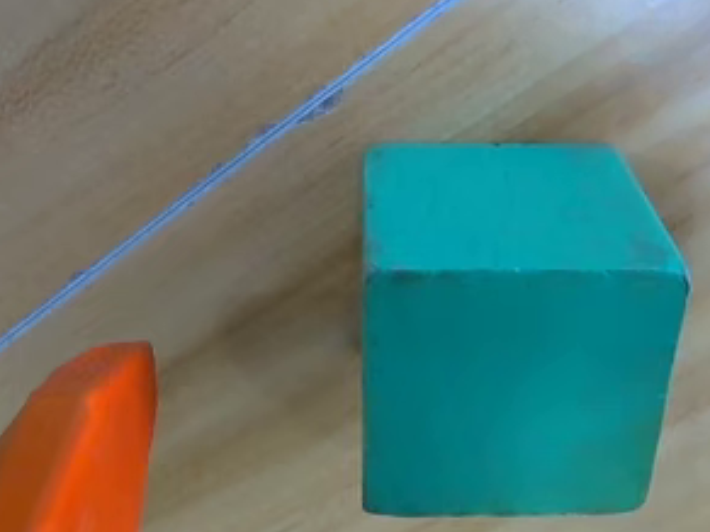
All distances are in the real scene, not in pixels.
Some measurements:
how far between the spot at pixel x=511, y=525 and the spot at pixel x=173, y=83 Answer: About 108 mm apart.
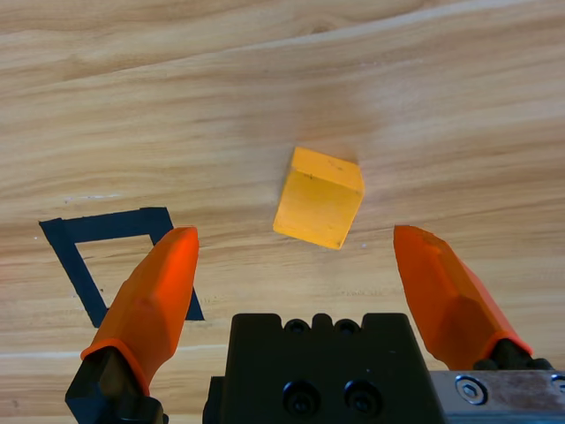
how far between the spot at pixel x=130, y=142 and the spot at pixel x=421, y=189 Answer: About 185 mm apart.
